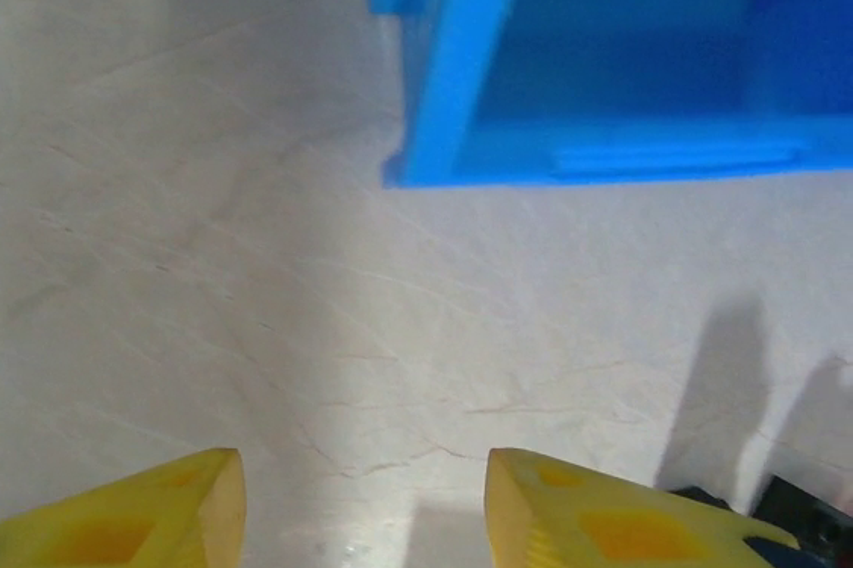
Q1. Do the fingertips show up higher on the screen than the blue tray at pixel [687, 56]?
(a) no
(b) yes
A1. a

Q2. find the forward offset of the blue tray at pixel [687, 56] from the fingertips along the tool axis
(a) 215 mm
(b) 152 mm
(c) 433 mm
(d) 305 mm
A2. b

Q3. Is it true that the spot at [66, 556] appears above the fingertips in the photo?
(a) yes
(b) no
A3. b

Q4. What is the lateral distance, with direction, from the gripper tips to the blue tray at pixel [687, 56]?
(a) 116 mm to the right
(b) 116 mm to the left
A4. a

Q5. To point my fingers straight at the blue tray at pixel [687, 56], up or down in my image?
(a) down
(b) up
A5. b

